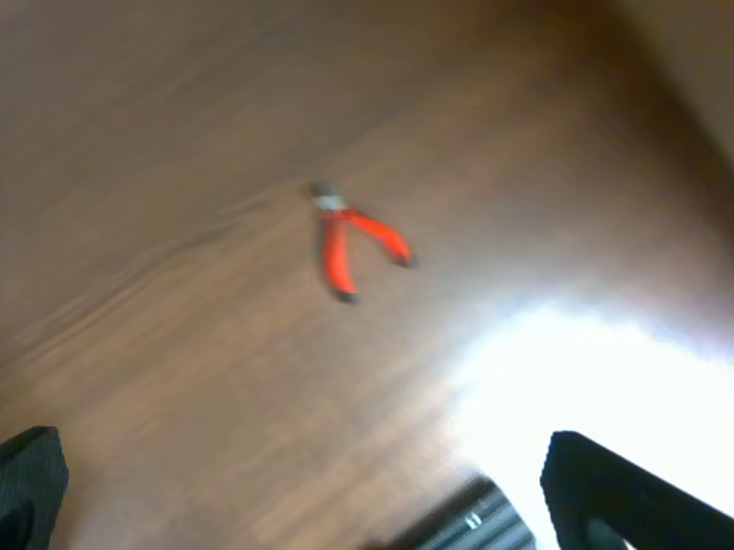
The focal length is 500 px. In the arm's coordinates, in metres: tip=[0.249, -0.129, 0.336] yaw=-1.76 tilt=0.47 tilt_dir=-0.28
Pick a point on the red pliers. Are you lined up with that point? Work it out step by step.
Red pliers: at (340, 214)
Going straight down, the gripper lands at: (286, 329)
Offset right in the picture: about 0.047 m
Offset up in the picture: about 0.105 m
Picture right, in the arm's axes = (cos(yaw), sin(yaw)) = (cos(-1.76), sin(-1.76)) = (-0.188, -0.982)
Picture up, in the arm's axes = (-sin(yaw), cos(yaw)) = (0.982, -0.188)
Move = offset right * picture right + offset up * picture up = 0.047 * (-0.188, -0.982) + 0.105 * (0.982, -0.188) = (0.094, -0.066) m
Target = tip + move = (0.249, -0.129) + (0.094, -0.066) = (0.343, -0.195) m
Length of the move = sqrt(0.094^2 + (-0.066)^2) = 0.115 m
Lined up (within 0.02 m)? 0.115 >= 0.02, so no
